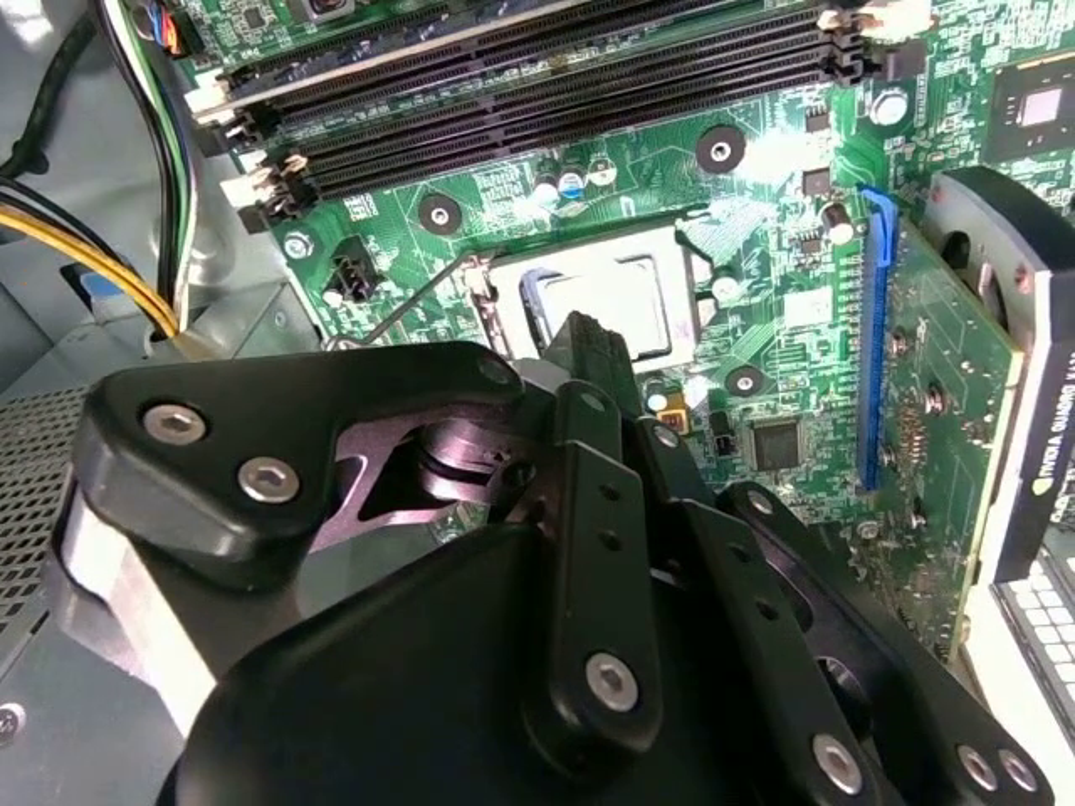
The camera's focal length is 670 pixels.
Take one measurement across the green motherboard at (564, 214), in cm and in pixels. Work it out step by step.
Actual size ≈ 16.5 cm
Edge pixels: (261, 137), (997, 326)
Size in the image = √((997 - 261)² + (326 - 137)²) = 760 px
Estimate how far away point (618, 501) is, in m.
0.093
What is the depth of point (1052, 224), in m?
0.115
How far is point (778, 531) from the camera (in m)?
0.114
